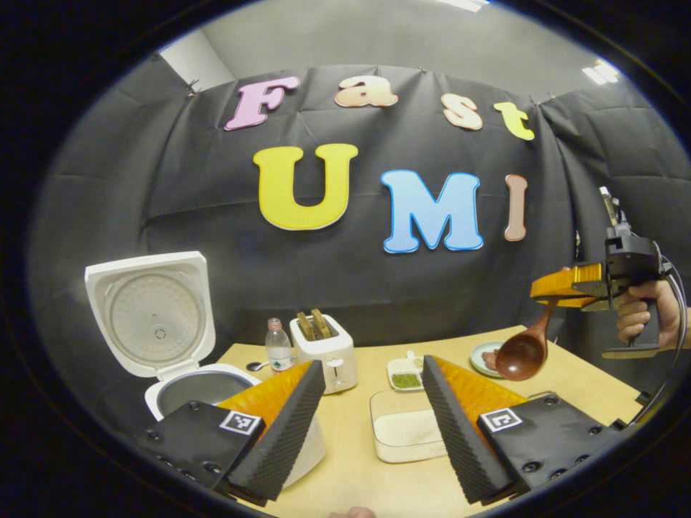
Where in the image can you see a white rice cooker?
(192, 385)

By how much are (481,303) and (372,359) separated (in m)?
0.492

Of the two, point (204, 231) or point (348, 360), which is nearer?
point (348, 360)

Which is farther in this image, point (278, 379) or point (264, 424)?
point (278, 379)

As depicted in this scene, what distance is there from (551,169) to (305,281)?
1.154m

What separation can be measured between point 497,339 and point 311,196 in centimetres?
91.5

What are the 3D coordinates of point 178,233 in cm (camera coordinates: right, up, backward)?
(-64.6, 11.3, -71.1)

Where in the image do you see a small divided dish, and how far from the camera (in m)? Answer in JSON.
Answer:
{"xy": [405, 374], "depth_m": 0.579}

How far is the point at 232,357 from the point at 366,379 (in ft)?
1.631

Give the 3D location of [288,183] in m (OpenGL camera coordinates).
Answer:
(-0.194, 0.284, -0.709)

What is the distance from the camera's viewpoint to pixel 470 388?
0.085 metres

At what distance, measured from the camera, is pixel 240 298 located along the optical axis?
0.754m

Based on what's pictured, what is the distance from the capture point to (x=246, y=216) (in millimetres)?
719

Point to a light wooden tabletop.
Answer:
(581, 382)

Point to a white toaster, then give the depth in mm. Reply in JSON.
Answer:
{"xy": [325, 352], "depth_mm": 500}

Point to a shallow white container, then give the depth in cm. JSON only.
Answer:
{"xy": [404, 432], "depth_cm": 35.2}

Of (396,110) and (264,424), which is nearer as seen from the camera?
(264,424)

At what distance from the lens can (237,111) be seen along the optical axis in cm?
67.7

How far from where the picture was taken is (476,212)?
72.6 cm

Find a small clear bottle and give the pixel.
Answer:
[278,347]

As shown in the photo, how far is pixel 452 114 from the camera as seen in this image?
2.249 feet

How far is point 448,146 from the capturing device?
0.708m

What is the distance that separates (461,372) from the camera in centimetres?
10.4
